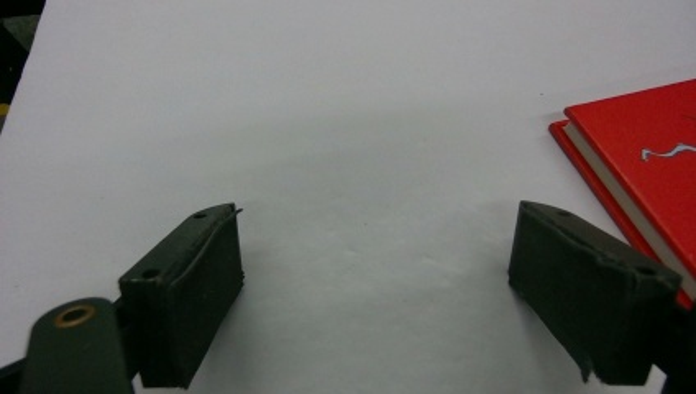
Input: In this picture, how far from the camera is the surface at (4, 227)? A rough figure will do.
Output: It's 111 mm away.
Input: whats closer to the camera the surface at (421, 256) or the surface at (166, 340)
Output: The surface at (166, 340), by the look of it.
Input: Range to the surface at (143, 227)? A rough figure will do.
Output: Roughly 110 mm.
Input: How far away from the viewer does the surface at (286, 133) sit? A rough figure will do.
Output: Estimated at 129 mm.
Input: Need depth of the surface at (608, 187) from the camera. A rough figure will do.
Output: Roughly 111 mm from the viewpoint.
Input: How far off is the surface at (621, 179) from whoever took this picture? A rough figure will do.
Output: The depth is 106 mm.
Input: Give an estimate of the distance between the surface at (621, 179) and the surface at (608, 187). A rough figure will do.
Output: My estimate is 6 mm.
